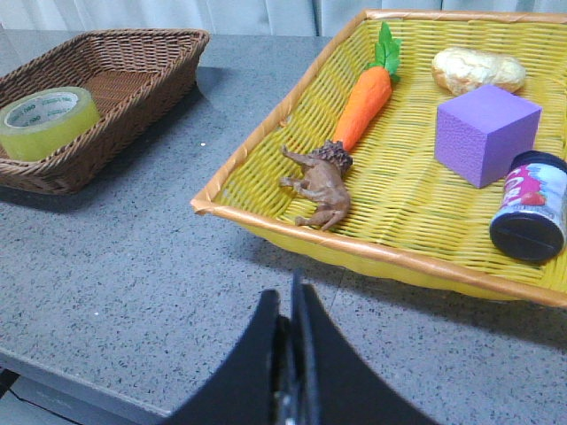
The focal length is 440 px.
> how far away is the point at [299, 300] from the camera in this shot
103 mm.
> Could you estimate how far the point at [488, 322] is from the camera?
302 mm.
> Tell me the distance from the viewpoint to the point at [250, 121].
555 mm.
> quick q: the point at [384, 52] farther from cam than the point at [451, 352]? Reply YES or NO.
YES.
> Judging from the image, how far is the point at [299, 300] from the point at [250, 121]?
471 mm.
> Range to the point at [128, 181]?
485 mm.
